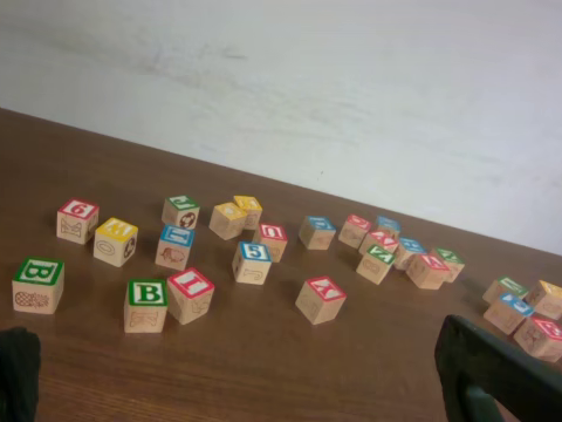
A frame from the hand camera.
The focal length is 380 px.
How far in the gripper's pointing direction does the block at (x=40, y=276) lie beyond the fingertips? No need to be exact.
16 cm.
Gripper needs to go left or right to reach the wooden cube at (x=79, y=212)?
Pretty sure it's left.
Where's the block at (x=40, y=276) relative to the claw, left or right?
left
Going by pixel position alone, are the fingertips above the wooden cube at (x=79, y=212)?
No.
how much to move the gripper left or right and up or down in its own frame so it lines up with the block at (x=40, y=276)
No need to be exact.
The alignment correction needed for the block at (x=40, y=276) in the gripper's own frame is 14 cm to the left and 10 cm down.
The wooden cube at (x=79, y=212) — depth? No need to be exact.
Estimated at 37 cm.
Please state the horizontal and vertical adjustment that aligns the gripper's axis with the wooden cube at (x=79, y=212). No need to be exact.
Go 14 cm to the left and 9 cm down.
